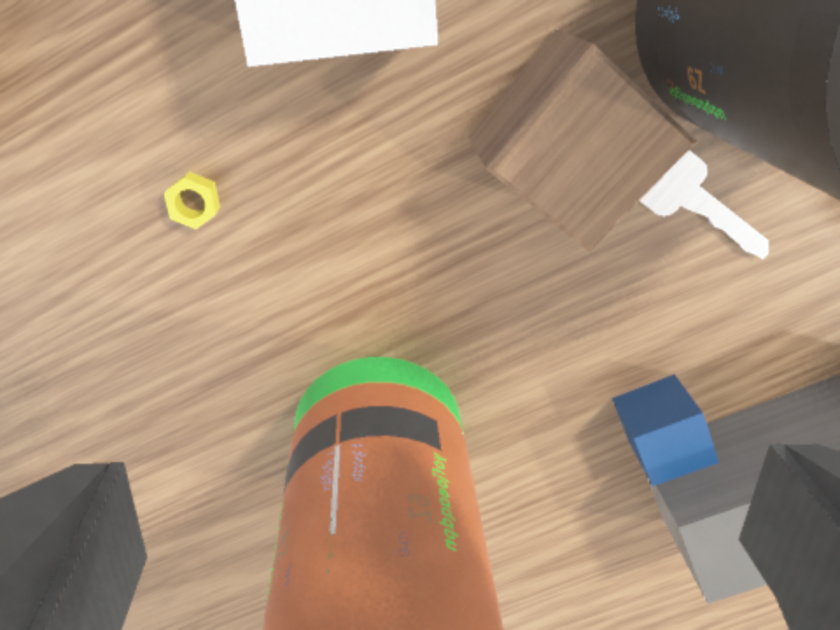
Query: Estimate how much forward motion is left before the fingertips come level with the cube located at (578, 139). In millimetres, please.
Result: 85 mm
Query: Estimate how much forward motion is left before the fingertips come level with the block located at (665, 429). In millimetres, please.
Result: 97 mm
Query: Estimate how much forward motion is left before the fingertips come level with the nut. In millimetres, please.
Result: 116 mm
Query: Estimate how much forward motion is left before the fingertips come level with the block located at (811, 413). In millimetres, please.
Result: 107 mm
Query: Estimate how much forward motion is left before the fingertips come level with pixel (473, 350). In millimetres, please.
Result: 120 mm
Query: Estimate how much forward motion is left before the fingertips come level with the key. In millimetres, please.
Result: 117 mm
